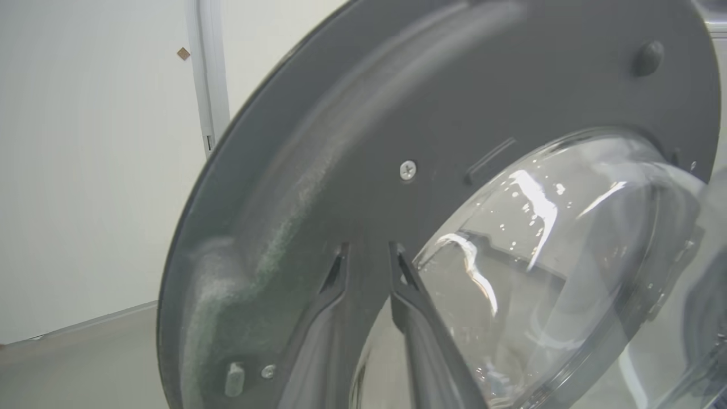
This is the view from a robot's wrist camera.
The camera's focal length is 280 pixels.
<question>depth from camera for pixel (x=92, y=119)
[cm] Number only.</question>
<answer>44.6</answer>
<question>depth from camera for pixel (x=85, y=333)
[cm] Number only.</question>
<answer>55.8</answer>
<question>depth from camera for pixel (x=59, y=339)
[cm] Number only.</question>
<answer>53.4</answer>
